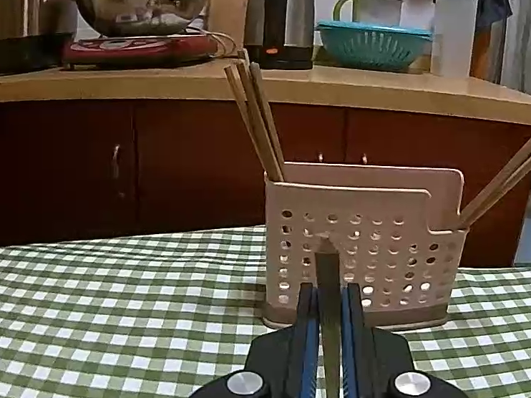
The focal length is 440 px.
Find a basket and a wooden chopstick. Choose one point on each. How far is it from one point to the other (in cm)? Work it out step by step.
Basket: pixel (380, 216), depth ~ 36.6 cm
Wooden chopstick: pixel (260, 145), depth ~ 33.9 cm
Gap in the image plane ~ 11.1 cm
Depth gap = 36.6 - 33.9 = 2.7 cm
Distance = sqrt(gap in the image plane**2 + depth gap**2) = sqrt(11.1**2 + 2.7**2) = 11.4 cm
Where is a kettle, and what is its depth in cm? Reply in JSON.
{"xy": [280, 3], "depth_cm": 79.5}
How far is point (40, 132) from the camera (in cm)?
70.1
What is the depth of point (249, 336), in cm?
38.7
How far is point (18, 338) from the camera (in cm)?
32.2
